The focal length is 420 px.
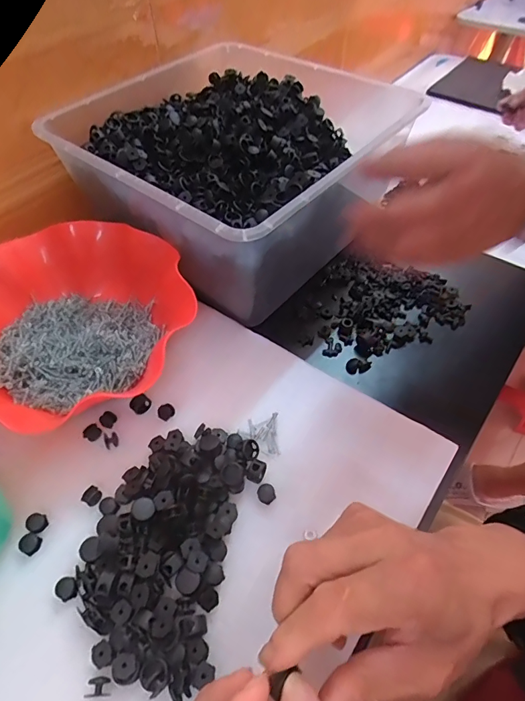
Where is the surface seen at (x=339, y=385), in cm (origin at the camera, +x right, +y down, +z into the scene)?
(7.1, 3.2, 38.8)

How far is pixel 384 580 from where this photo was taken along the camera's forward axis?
0.622 ft

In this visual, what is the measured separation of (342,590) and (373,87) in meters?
0.472

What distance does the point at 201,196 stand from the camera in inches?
16.32

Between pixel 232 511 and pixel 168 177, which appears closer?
pixel 232 511

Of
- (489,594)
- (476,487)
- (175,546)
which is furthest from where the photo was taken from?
(476,487)

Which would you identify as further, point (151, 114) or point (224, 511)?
point (151, 114)

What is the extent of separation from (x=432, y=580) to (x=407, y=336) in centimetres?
26.8

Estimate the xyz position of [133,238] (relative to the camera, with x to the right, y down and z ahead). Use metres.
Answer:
(-0.127, -0.110, 0.417)

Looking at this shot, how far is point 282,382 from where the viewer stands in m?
0.393

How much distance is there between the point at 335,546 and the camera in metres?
0.211

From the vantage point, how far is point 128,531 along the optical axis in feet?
0.994

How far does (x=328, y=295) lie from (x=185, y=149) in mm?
222

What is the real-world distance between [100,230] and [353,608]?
392 mm

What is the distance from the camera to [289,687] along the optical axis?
185mm

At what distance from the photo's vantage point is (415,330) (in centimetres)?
43.1

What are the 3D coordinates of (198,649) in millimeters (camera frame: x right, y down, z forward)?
(-40, 185, 262)

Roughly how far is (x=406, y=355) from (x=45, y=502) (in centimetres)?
34.5

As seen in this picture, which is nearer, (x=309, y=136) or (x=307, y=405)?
(x=307, y=405)

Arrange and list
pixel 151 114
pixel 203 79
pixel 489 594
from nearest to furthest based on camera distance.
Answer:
1. pixel 489 594
2. pixel 151 114
3. pixel 203 79

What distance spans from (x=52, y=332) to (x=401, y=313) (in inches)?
13.83

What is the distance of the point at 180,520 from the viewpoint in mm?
304

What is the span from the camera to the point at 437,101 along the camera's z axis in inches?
39.00
